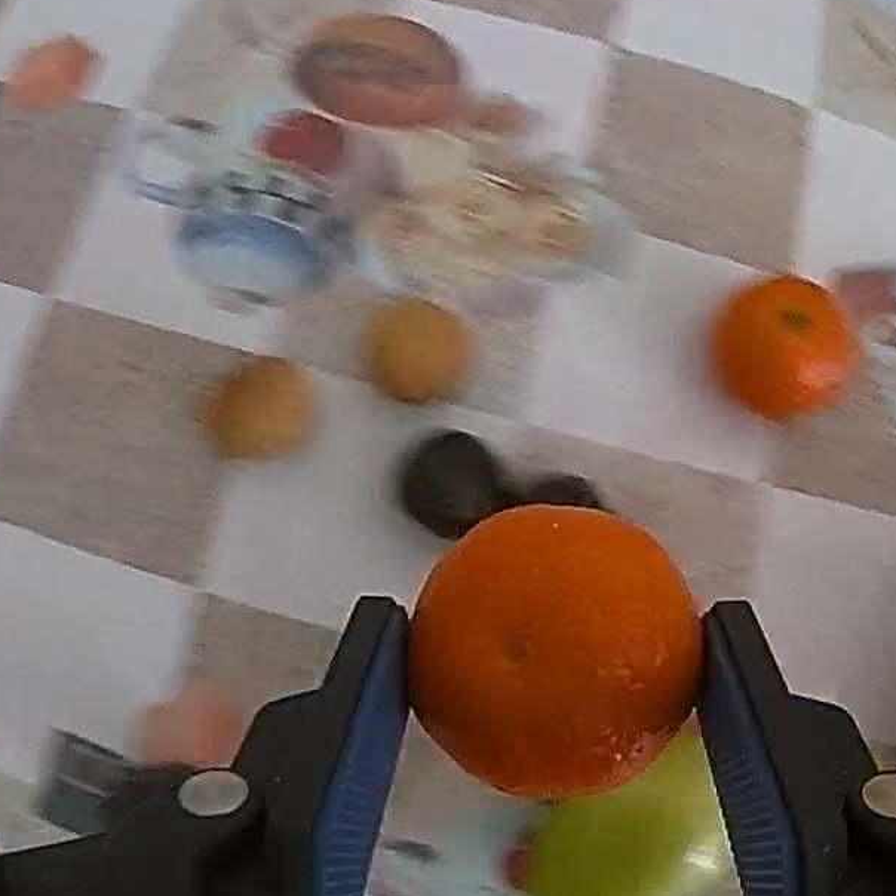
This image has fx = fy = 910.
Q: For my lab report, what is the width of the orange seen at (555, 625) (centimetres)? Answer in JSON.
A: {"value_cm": 3.6}
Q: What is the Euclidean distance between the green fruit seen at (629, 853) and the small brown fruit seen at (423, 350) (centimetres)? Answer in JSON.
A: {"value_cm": 12.3}
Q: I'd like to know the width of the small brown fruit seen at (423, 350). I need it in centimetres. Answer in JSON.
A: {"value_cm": 2.5}
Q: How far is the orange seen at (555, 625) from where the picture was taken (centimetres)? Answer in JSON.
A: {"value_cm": 10.4}
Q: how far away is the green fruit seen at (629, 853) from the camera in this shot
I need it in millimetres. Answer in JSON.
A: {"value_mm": 171}
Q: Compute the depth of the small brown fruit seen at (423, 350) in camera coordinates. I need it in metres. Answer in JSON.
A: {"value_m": 0.214}
